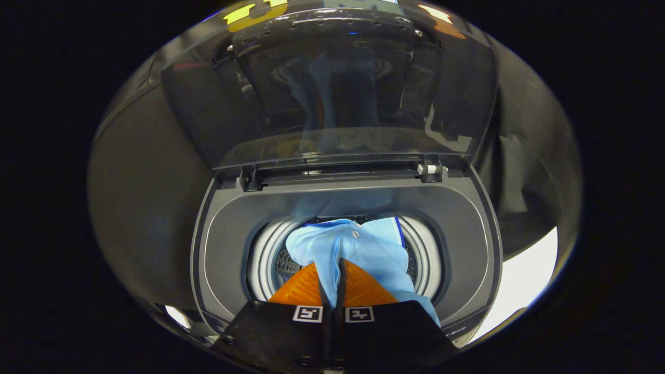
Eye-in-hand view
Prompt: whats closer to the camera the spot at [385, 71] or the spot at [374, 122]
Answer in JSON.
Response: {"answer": "spot at [385, 71]"}

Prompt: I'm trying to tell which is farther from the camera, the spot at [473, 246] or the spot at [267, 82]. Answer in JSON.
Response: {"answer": "spot at [473, 246]"}

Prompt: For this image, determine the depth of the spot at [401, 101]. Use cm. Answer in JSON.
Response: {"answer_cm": 13.6}

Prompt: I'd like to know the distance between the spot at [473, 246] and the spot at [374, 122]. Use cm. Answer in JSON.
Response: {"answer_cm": 20.1}

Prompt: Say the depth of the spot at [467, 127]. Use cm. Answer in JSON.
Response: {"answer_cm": 14.7}

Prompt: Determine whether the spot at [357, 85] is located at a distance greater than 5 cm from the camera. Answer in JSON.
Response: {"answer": true}

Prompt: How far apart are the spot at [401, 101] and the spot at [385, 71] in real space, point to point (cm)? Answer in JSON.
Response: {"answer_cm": 4.0}

